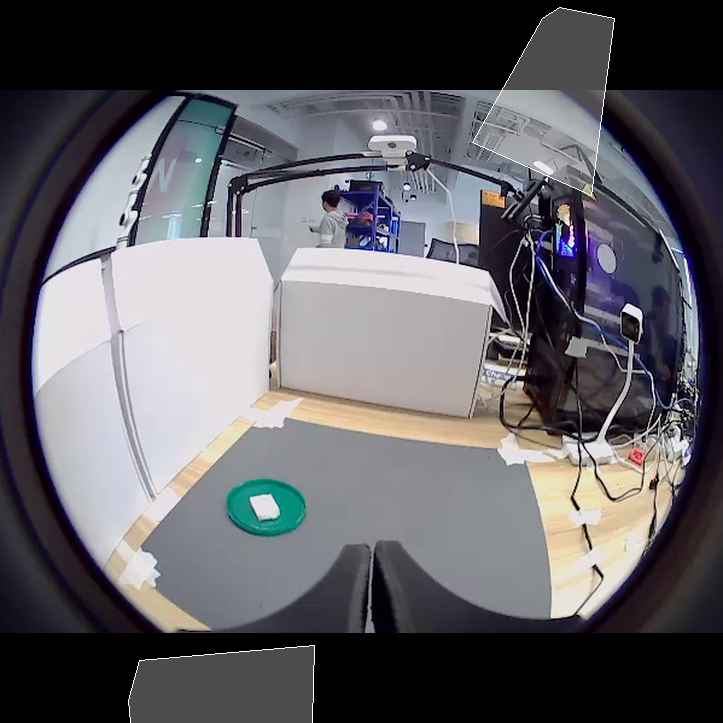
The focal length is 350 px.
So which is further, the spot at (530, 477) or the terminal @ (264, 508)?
spot at (530, 477)
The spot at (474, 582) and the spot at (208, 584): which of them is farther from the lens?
spot at (474, 582)
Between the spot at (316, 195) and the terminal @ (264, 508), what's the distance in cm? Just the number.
469.5
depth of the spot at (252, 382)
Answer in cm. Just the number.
52.4
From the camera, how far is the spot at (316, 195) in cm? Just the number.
423.4
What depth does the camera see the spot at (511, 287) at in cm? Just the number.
58.1
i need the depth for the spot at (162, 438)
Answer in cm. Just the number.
29.7
